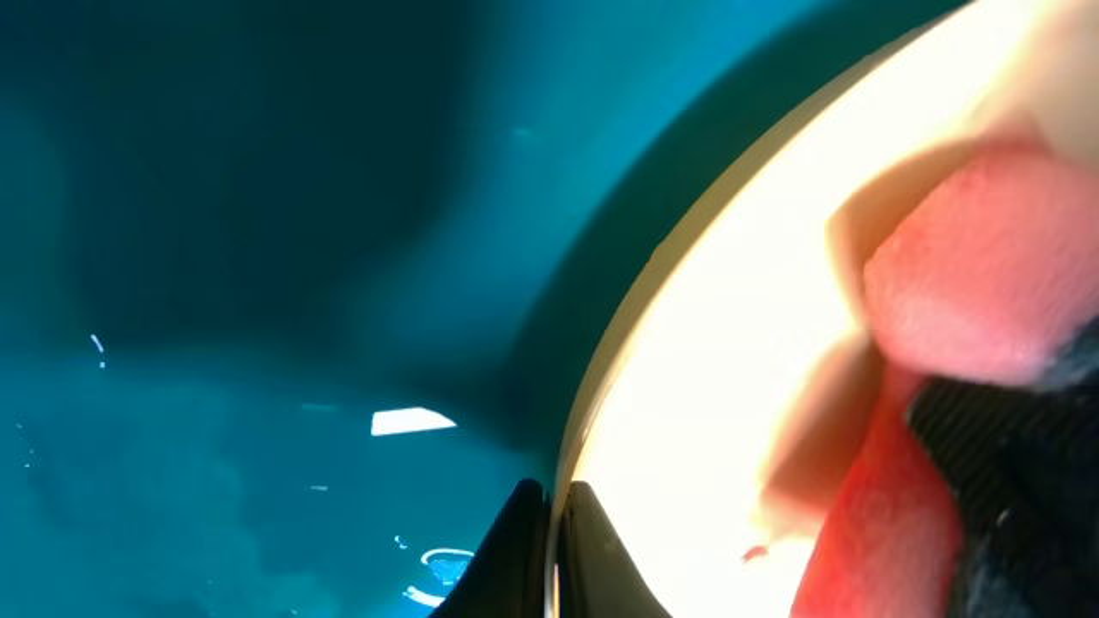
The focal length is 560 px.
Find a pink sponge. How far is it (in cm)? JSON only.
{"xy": [983, 272], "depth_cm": 8.4}
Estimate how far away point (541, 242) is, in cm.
8.3
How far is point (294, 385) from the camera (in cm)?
8.8
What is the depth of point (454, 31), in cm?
7.0
